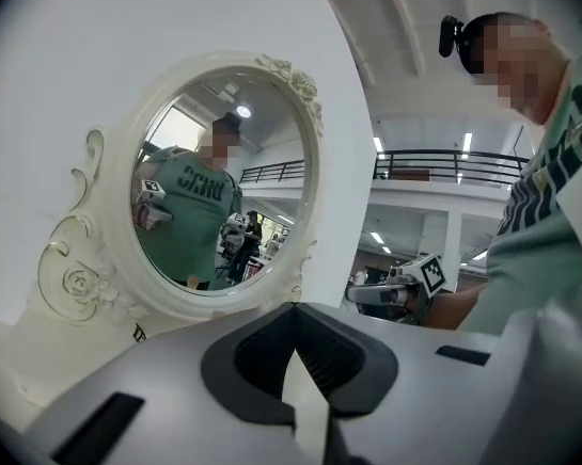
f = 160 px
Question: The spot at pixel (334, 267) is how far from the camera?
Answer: 0.791 m

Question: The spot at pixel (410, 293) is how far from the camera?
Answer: 0.242 m

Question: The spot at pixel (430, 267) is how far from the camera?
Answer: 0.242 m

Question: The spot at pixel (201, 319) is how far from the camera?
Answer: 0.307 m

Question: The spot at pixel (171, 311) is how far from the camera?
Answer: 0.260 m

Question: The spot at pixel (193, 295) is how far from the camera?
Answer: 0.310 m

